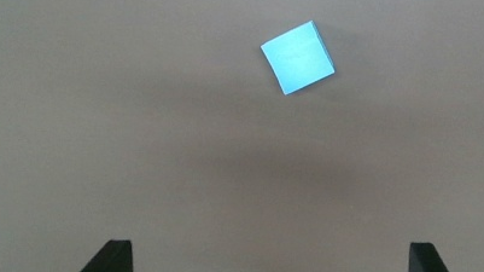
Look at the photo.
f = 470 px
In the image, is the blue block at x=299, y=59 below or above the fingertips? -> above
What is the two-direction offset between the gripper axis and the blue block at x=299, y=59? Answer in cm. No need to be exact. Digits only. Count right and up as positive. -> 1, 5
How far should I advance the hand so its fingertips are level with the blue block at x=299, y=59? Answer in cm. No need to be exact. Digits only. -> 35
